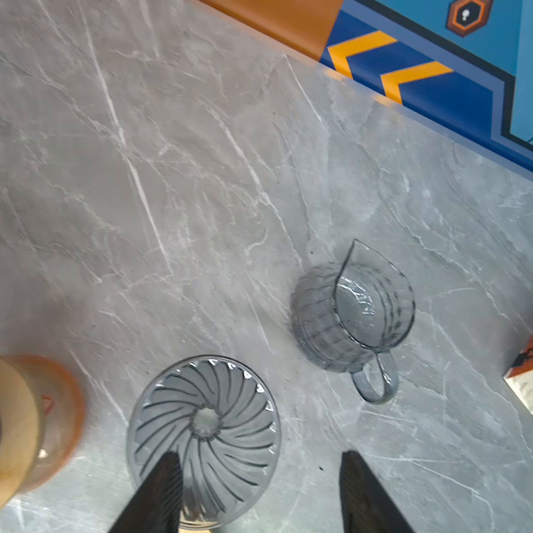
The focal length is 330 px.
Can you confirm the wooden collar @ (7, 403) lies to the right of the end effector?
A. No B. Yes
A
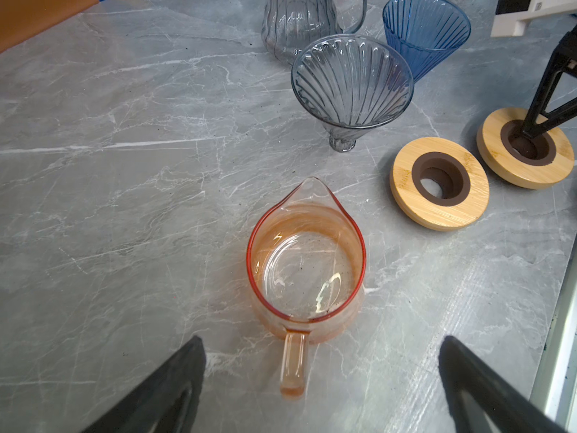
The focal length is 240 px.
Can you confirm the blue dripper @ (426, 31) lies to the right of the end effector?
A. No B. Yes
B
